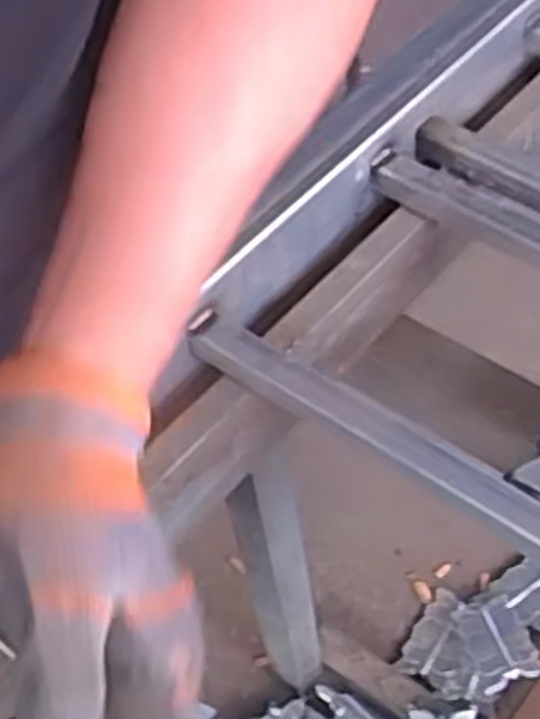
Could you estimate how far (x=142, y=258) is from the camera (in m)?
0.373

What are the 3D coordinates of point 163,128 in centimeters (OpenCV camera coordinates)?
(-3.8, -8.4, 38.1)

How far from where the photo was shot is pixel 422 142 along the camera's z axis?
64.9 cm

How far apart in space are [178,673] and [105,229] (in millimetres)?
165

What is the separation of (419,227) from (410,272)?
0.127 feet

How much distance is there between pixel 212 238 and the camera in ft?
1.277

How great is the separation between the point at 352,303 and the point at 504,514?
18.4 centimetres

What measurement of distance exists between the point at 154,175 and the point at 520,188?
30.8 centimetres

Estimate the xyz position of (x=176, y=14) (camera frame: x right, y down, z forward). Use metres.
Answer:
(-0.032, -0.125, 0.380)

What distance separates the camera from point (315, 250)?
1.959ft

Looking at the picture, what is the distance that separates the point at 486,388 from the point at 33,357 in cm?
33.5

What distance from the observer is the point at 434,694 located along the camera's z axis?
1204mm

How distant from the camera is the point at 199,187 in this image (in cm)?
38.2

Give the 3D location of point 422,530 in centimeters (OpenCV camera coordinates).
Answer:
(22.1, 24.6, 137.1)

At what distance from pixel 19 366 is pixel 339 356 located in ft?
0.898

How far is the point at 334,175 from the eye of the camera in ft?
1.964

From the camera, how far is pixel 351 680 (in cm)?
123.6

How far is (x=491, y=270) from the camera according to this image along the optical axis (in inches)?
67.04
